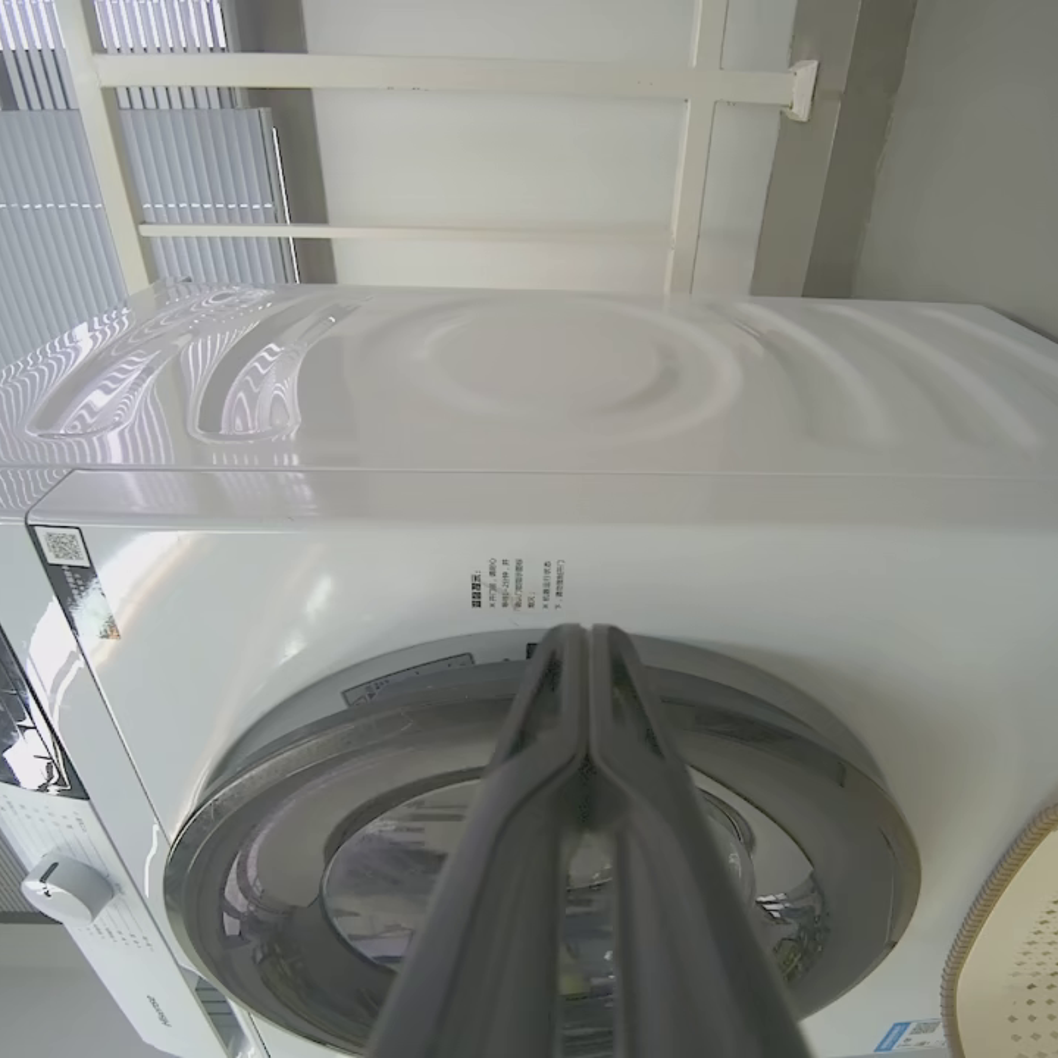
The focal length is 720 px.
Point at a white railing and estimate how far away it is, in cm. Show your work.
Location: (700, 83)
Edges: (88, 146), (709, 146)
Span in pixels = 709 - 88 = 621 px
Actual span ≈ 75.1 cm
Depth = focal length * actual span / span in pixels = 720 * 75.1 / 621 = 87.1 cm
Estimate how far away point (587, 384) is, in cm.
41.0
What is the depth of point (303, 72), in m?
0.780
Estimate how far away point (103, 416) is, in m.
0.377
